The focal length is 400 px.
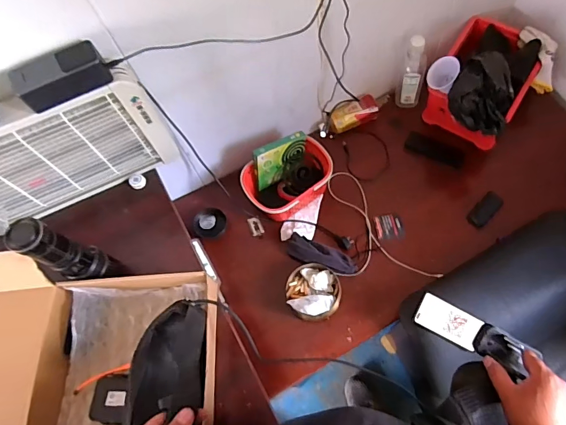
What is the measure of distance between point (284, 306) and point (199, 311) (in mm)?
404

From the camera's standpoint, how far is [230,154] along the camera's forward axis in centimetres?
114.9

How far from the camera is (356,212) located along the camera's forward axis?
3.630 ft

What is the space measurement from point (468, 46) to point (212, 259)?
0.904m

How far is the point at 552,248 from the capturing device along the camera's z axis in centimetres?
92.1

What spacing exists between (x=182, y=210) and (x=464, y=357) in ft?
2.699

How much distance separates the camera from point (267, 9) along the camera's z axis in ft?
2.514

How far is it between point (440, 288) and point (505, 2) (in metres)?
0.844

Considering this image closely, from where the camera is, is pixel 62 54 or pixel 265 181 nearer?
pixel 62 54

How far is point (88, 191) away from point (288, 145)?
45.9 cm

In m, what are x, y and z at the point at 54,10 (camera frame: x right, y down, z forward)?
(-0.648, -0.584, 1.297)

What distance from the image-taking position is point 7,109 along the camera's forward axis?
2.318 feet

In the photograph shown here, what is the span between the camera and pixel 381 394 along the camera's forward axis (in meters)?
1.232

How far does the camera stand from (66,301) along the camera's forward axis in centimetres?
76.4

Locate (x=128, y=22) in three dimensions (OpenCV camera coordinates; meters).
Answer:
(-0.245, -0.309, 0.713)

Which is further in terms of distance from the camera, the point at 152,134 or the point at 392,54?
the point at 392,54

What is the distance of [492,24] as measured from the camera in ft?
3.576

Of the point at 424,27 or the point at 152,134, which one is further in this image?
the point at 424,27

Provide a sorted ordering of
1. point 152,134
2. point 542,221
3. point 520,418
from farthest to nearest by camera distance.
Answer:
1. point 542,221
2. point 152,134
3. point 520,418

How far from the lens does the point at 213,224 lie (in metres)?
1.154

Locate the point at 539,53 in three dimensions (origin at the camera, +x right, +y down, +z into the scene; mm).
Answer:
(684, -423, 1009)

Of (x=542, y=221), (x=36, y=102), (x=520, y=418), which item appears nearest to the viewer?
(x=520, y=418)

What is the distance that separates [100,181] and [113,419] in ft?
1.519
